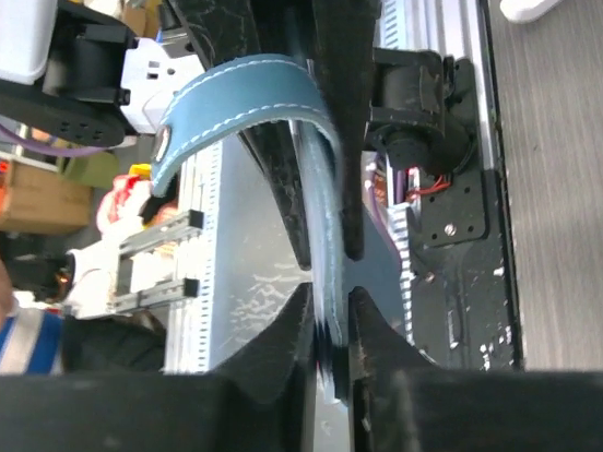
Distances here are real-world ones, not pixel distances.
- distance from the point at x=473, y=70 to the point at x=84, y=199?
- The segment joining the point at x=473, y=70 and the point at x=84, y=199 has a length of 354.0 centimetres.
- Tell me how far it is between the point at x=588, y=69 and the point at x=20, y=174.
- The distance of the point at x=588, y=69 from the point at x=20, y=174 is about 365.6 centimetres.
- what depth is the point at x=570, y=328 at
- The distance from the camera to the point at x=570, y=328 comes out to 36.8 centimetres.
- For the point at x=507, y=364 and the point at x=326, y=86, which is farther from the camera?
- Out of the point at x=507, y=364 and the point at x=326, y=86, the one further from the camera is the point at x=507, y=364.
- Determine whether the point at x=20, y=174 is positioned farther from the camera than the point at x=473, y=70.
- Yes.
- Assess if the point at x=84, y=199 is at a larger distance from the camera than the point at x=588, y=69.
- Yes.
